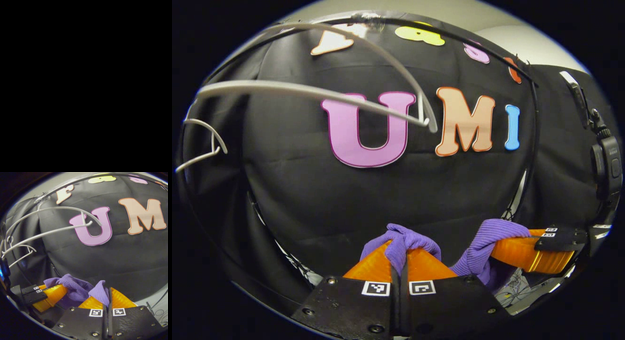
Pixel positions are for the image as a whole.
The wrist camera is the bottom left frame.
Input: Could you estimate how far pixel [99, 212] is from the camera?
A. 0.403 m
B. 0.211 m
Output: A
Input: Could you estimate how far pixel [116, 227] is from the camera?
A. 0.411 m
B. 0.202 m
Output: A
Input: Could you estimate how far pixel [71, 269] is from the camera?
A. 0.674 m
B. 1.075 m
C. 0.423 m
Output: A
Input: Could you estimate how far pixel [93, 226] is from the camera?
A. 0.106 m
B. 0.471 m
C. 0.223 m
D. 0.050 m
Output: B
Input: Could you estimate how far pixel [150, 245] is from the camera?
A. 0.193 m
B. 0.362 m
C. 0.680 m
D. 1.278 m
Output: B
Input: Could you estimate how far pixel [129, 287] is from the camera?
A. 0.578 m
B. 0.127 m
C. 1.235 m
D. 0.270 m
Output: A
